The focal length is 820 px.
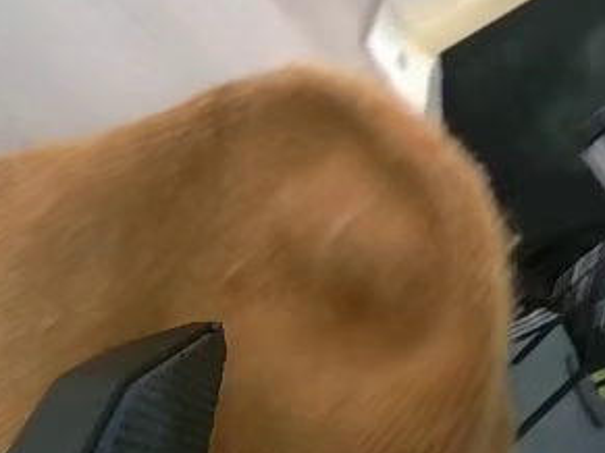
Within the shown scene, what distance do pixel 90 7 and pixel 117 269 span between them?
114 mm

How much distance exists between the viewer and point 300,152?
0.11 m

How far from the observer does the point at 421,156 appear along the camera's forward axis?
100mm

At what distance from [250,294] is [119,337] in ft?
0.06

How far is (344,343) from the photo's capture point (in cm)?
10.1

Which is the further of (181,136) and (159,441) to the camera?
(181,136)

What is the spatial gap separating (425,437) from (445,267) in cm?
2.0

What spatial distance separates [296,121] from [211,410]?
1.45 inches

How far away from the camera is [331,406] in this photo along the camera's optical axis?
9.7 cm

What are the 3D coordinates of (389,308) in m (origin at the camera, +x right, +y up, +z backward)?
(0.011, -0.010, -0.099)

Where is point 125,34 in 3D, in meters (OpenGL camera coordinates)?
(-0.042, 0.047, -0.214)

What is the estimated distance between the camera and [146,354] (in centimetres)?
8.7

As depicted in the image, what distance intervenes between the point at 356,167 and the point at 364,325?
20mm

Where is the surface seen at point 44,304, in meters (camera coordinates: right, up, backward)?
(-0.033, -0.010, -0.111)

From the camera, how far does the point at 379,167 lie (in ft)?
0.34

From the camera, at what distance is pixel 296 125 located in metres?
0.10

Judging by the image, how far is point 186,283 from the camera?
0.11 meters

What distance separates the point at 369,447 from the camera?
3.63 inches

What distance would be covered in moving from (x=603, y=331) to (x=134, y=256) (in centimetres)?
8.6
